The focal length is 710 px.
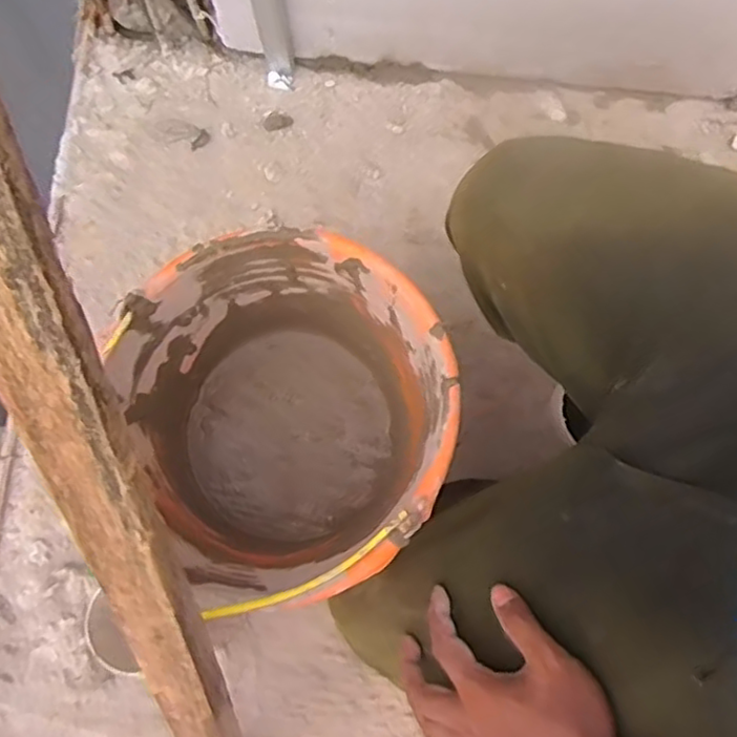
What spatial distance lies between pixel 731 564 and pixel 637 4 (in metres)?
0.542

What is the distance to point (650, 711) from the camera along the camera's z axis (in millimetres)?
471

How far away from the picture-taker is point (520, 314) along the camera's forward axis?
1.885 ft

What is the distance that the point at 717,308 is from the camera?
48.4 centimetres

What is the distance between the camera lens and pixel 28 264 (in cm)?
21.8

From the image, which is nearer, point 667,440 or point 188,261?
point 667,440

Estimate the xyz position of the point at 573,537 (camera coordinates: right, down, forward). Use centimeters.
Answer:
(14.9, 12.2, 51.2)

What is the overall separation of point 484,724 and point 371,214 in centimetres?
53.5

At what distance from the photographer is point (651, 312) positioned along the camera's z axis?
0.503m

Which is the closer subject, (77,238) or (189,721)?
(189,721)

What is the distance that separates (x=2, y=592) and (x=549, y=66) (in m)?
0.820

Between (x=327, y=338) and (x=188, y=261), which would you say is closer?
(x=188, y=261)

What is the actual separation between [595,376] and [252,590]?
1.006 feet

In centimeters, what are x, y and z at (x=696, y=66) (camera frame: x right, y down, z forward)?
(36.6, -33.6, 78.8)

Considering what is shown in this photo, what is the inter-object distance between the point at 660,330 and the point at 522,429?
0.273 metres

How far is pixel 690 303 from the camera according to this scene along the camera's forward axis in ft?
1.609

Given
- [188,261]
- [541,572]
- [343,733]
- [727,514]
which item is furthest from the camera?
[343,733]

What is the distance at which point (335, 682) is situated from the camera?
717 mm

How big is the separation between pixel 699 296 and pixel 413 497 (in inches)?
9.75

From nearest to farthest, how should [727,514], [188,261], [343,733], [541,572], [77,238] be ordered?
[727,514] → [541,572] → [188,261] → [343,733] → [77,238]

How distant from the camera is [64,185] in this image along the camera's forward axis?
821mm

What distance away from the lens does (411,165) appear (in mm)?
824

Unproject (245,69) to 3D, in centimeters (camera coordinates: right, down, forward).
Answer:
(-14.8, -35.8, 84.7)
